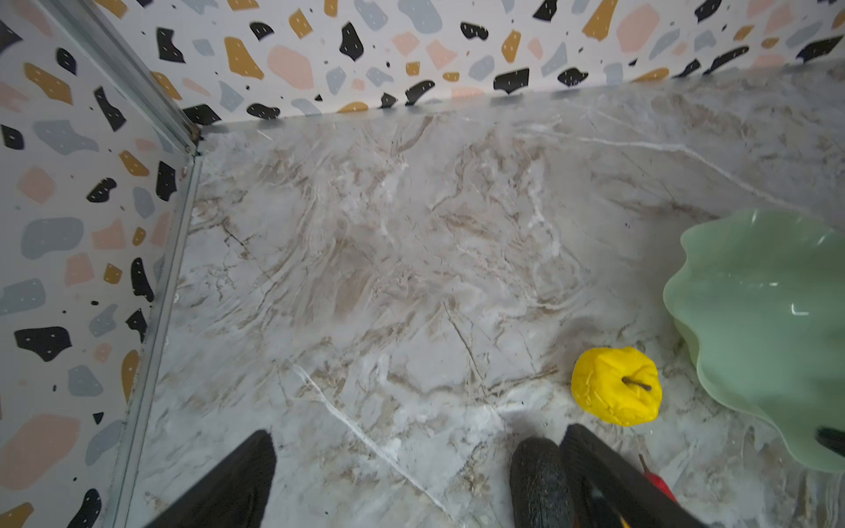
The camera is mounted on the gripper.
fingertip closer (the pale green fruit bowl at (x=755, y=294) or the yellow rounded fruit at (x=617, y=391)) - The yellow rounded fruit.
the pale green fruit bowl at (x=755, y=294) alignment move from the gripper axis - Right by 38.2 cm, then down by 8.2 cm.
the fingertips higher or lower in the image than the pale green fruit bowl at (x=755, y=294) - Lower.
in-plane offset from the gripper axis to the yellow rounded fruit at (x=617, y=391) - Right by 17.0 cm, then down by 10.8 cm.
